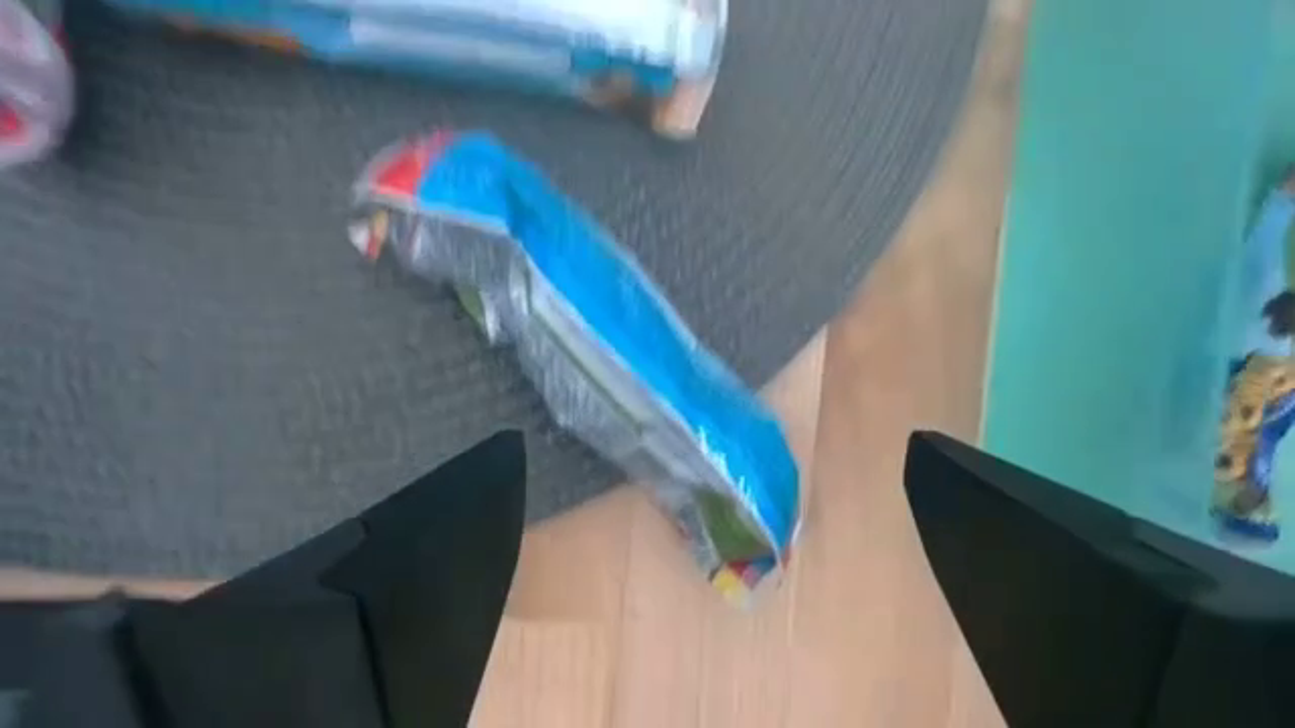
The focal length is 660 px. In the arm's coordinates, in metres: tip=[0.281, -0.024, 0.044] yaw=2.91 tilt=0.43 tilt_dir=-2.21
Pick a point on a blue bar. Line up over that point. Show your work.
Blue bar: at (587, 332)
Spot straight below the gripper: (668, 454)
Error right in the image ~ -0.018 m
Error up in the image ~ 0.025 m
Image right, in the arm's axes = (cos(yaw), sin(yaw)) = (cos(2.91), sin(2.91)) = (-0.973, 0.230)
Image up, in the arm's axes = (-sin(yaw), cos(yaw)) = (-0.230, -0.973)
Move = error right * image right + error up * image up = -0.018 * (-0.973, 0.230) + 0.025 * (-0.230, -0.973) = (0.012, -0.028) m
Target = tip + move = (0.281, -0.024) + (0.012, -0.028) = (0.293, -0.052) m
Length of the move = sqrt(0.012**2 + (-0.028)**2) = 0.030 m
Lined up before the move (within 0.02 m)? 0.030 >= 0.02, so no
